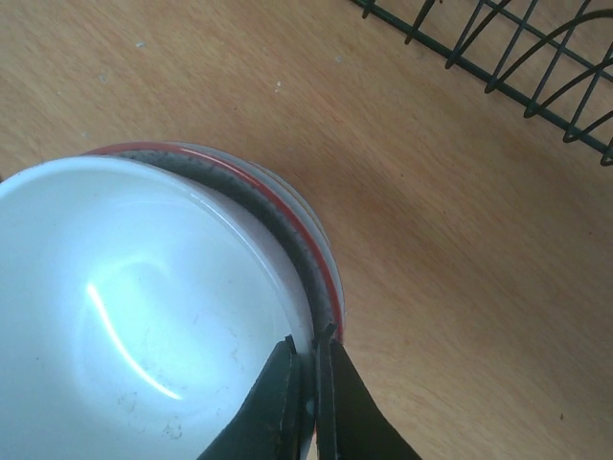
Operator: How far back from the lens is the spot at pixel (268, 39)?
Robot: I'd estimate 0.218 metres.
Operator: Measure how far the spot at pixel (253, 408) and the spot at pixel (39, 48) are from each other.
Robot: That's roughly 0.244 metres.
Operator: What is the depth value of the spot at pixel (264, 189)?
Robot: Depth: 0.102 metres.
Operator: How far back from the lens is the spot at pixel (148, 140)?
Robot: Its depth is about 0.217 metres.
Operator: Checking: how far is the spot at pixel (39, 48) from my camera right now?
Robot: Its depth is about 0.210 metres.
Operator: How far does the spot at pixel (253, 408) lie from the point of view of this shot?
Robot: Depth: 0.060 metres.
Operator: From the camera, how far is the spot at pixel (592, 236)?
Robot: 0.233 metres from the camera.
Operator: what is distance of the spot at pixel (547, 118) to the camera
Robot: The camera is 0.224 metres from the spot at pixel (547, 118).
